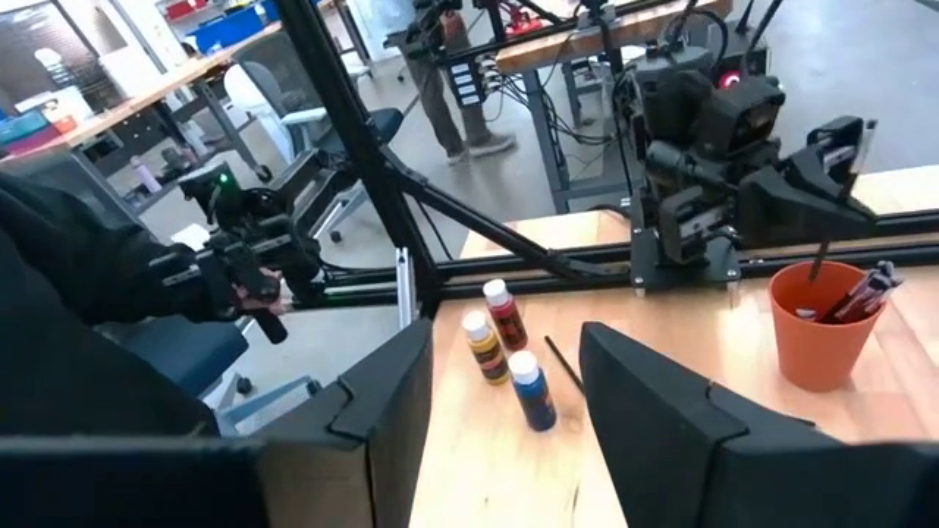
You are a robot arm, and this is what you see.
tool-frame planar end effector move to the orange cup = Right by 0.29 m / down by 0.16 m.
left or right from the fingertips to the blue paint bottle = Right.
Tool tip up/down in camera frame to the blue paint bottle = Down.
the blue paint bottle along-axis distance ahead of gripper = 0.30 m.
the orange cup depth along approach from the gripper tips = 0.26 m.
